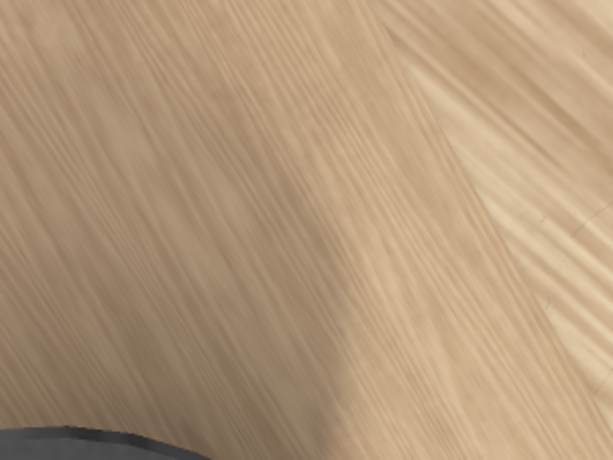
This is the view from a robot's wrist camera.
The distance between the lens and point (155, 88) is eight inches.
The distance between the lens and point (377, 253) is eight inches.
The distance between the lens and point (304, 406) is eight inches.
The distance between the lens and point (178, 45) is eight inches.
